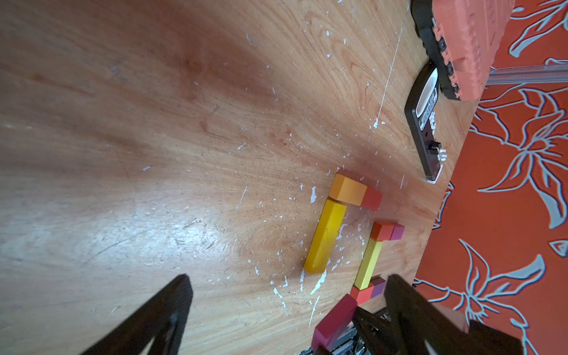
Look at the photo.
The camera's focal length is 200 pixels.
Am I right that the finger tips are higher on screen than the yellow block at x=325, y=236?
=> No.
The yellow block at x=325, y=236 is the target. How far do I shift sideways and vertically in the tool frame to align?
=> 0.048 m right, then 0.092 m down.
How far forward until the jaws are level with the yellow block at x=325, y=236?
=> 0.125 m.
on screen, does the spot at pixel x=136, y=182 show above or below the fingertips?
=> Above.
